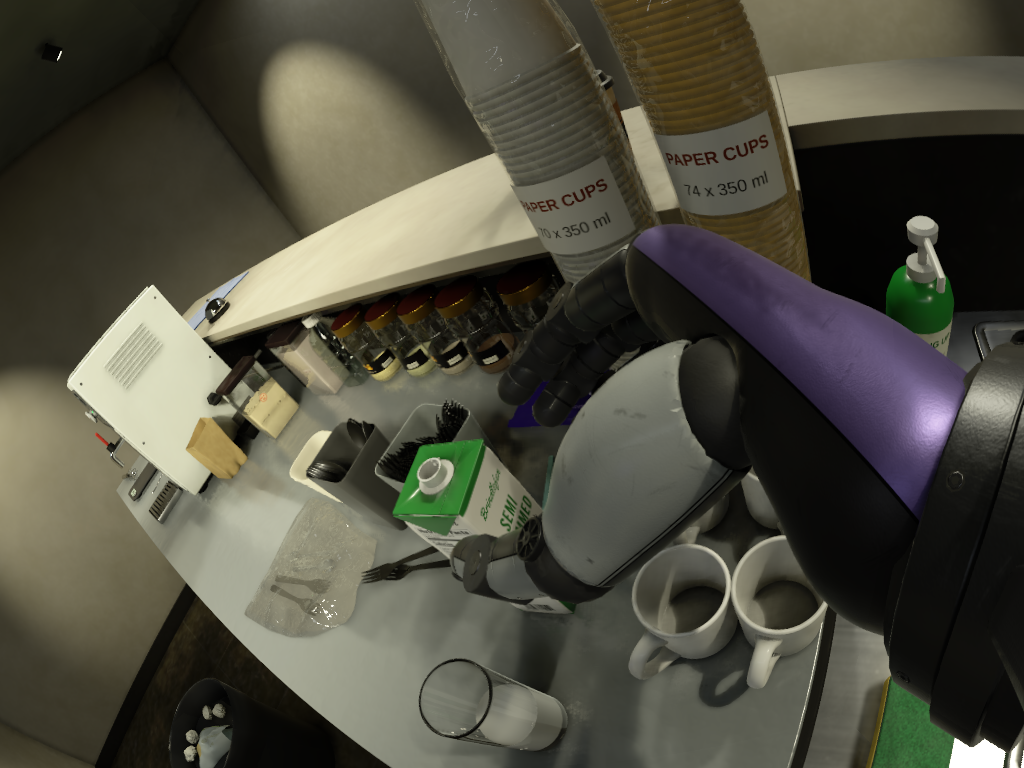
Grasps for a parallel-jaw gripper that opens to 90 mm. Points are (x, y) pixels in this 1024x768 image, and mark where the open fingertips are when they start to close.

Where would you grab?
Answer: [[457, 752], [492, 656]]

